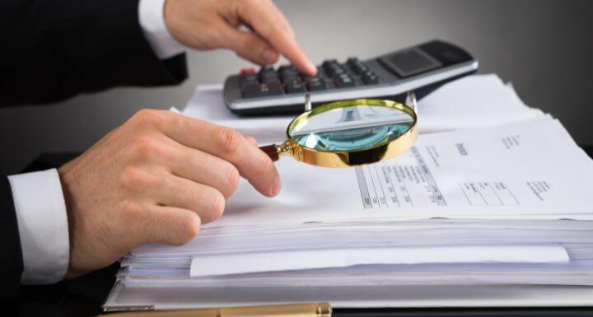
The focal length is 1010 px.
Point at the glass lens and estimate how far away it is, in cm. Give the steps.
Position in the image: (352, 128)
Opposite edges: (291, 136), (413, 121)
Size in the image = √((413 - 291)² + (136 - 121)²) = 123 px
Actual size ≈ 9.1 cm
Distance from the camera = focal length · actual size / size in the image = 1010 · 9.1 / 123 = 74.7 cm
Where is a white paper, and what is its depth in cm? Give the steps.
Position in the image: (371, 258)
Opposite edges: (193, 264), (566, 254)
Size in the image = √((566 - 193)² + (264 - 254)²) = 373 px
Actual size ≈ 25.0 cm
Distance from the camera = focal length · actual size / size in the image = 1010 · 25.0 / 373 = 67.7 cm
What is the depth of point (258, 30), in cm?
103.0
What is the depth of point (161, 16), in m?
1.090
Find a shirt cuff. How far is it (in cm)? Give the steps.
Position in the image: (41, 226)
Opposite edges: (35, 172), (48, 283)
Size in the image = √((48 - 35)² + (283 - 172)²) = 112 px
Actual size ≈ 8.0 cm
Distance from the camera = focal length · actual size / size in the image = 1010 · 8.0 / 112 = 72.1 cm
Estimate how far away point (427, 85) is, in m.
0.970
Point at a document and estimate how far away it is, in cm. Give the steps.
Position in the image: (436, 180)
Opposite edges: (206, 226), (591, 167)
Size in the image = √((591 - 206)² + (226 - 167)²) = 389 px
Actual size ≈ 28.7 cm
Distance from the camera = focal length · actual size / size in the image = 1010 · 28.7 / 389 = 74.5 cm
